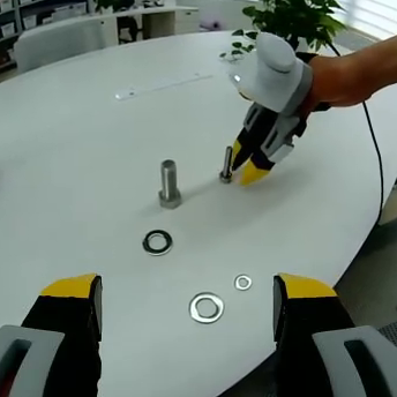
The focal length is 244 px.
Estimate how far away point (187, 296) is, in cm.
24.1
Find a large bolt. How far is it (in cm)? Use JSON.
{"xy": [170, 181], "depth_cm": 30.7}
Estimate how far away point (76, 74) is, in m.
0.76
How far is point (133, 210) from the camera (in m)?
0.33
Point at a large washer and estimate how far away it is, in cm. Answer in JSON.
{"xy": [157, 240], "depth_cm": 29.5}
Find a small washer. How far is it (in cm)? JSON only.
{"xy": [243, 283], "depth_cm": 25.1}
